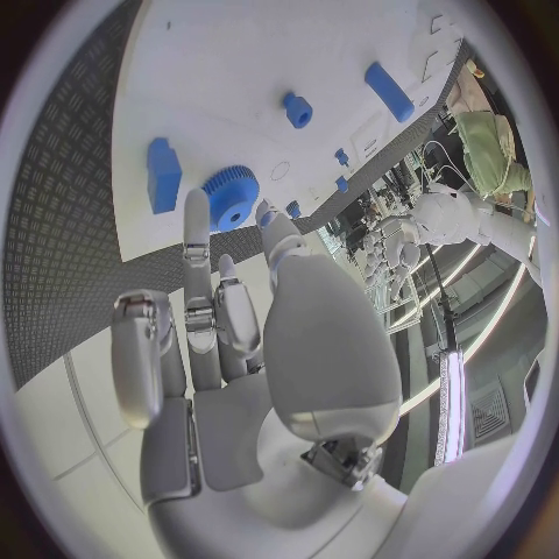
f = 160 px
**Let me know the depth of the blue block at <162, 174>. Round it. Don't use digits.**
five centimetres

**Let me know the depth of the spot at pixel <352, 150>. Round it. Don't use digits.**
twenty centimetres

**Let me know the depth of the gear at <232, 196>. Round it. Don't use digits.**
twelve centimetres

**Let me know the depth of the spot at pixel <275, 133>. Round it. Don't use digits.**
eleven centimetres

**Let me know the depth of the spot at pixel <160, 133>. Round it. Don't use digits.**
six centimetres

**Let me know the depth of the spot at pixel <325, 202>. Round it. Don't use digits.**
thirty-eight centimetres

